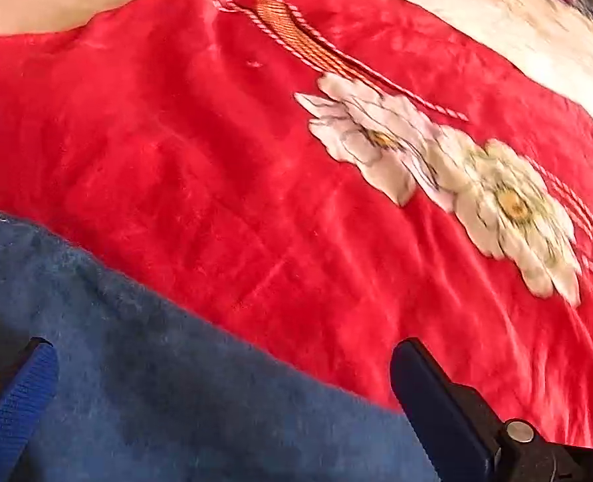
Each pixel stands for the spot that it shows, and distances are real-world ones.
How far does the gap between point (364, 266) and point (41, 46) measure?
0.228 m

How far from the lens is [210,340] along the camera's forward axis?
4.89 inches

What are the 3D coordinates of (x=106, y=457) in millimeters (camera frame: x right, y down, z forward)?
(-53, 65, 99)

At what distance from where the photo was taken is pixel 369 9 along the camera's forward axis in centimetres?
34.5

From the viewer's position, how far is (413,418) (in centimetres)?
9.9

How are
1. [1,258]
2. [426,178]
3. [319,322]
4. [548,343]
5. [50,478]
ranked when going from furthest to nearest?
[426,178] → [548,343] → [319,322] → [1,258] → [50,478]

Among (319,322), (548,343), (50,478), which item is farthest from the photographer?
(548,343)

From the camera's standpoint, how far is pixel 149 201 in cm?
15.5

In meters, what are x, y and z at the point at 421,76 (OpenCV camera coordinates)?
(0.103, -0.127, 0.296)

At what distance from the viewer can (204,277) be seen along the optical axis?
0.147m

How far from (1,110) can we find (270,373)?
6.94 inches

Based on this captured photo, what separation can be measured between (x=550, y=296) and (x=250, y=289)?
0.534ft

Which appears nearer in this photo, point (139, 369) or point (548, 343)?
point (139, 369)

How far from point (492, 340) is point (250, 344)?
0.110 metres

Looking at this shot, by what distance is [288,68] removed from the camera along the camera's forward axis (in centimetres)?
25.1

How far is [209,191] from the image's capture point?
0.164m

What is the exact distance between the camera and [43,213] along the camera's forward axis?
0.144 m

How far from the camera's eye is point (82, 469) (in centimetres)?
9.2

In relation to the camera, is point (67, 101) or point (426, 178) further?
point (426, 178)

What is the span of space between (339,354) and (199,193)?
0.084 m

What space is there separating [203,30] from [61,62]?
105 millimetres

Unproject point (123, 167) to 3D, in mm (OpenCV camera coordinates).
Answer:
(-72, -31, 158)

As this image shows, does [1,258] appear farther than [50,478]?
Yes
